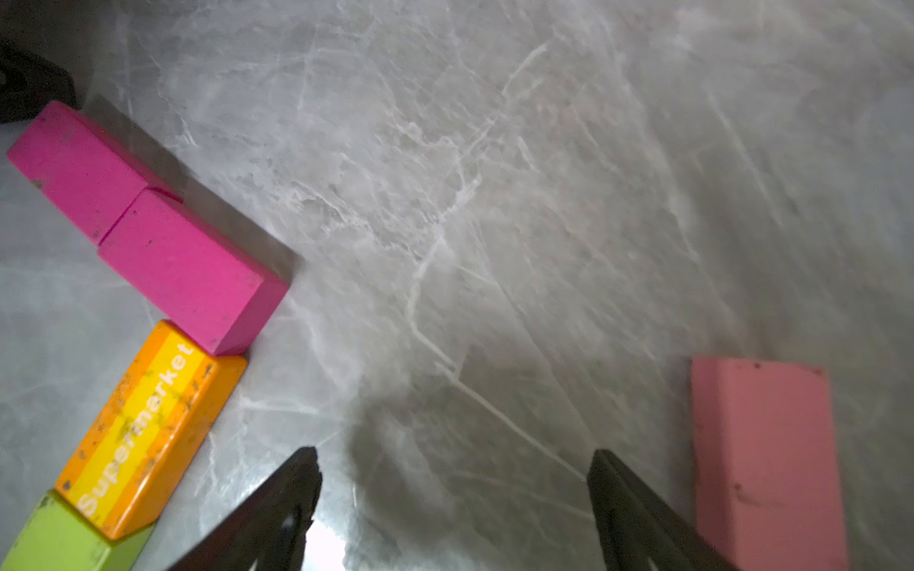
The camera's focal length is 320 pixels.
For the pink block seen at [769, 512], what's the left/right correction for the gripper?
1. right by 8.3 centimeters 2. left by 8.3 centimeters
1

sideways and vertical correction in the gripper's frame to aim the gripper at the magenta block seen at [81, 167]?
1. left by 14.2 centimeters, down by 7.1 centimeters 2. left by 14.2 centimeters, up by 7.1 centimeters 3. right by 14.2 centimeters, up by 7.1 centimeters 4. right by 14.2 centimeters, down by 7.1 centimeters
2

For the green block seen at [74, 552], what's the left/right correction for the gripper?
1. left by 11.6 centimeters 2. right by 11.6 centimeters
1

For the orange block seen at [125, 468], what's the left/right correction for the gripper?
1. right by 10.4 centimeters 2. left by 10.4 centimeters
2

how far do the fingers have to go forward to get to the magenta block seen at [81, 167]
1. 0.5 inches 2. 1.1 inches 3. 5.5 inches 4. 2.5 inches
4

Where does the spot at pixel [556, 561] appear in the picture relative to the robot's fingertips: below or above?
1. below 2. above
1

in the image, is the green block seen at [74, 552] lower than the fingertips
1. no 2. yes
2

